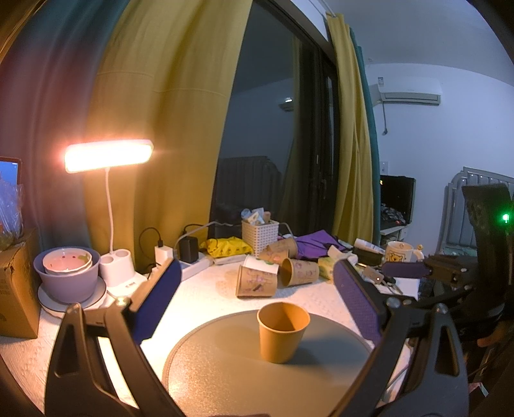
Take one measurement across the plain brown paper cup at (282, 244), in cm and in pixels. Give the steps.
Real size ≈ 7.9 cm
Opposite edges: (273, 242), (297, 249)
Size in the image = √((297 − 273)² + (249 − 242)²) = 25 px
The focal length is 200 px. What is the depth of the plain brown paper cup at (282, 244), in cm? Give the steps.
Distance from the camera = focal length × real size ÷ size in the image = 200 × 7.9 ÷ 25 = 63.2 cm
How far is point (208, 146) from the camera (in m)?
0.50
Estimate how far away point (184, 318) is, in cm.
30.6
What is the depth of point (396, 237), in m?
1.38
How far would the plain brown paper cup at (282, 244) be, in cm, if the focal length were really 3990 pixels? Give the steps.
Distance from the camera = focal length × real size ÷ size in the image = 3990 × 7.9 ÷ 25 = 1260.8 cm
